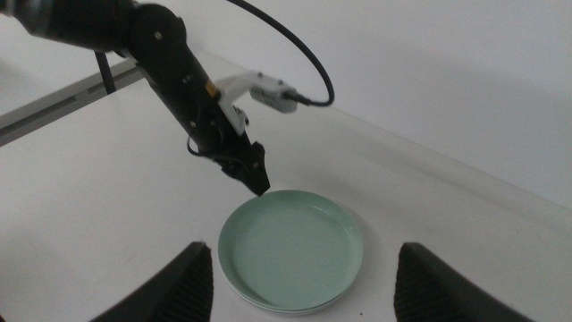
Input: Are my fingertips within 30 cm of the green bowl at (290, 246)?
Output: No
